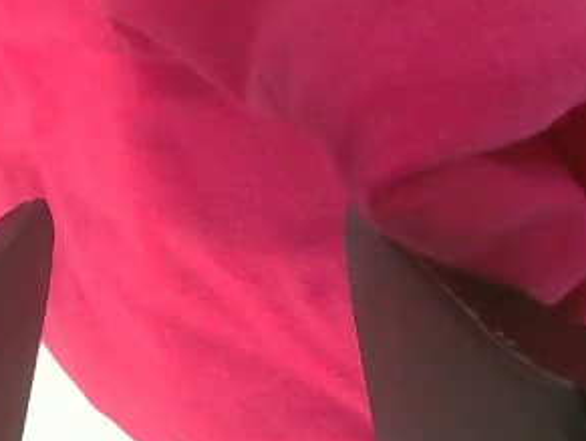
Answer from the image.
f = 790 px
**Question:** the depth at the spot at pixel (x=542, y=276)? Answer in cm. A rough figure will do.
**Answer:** 12

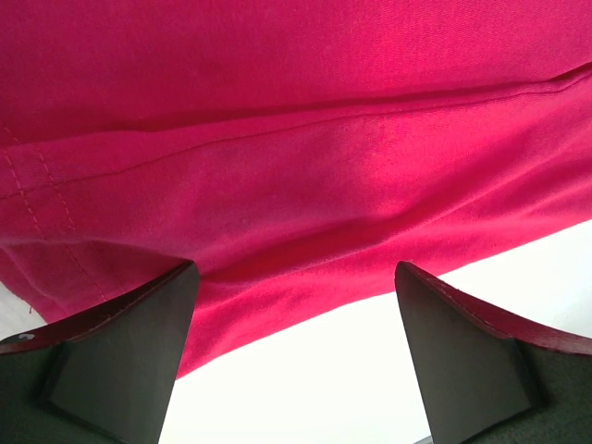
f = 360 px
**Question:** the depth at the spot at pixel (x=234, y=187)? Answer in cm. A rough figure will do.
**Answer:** 12

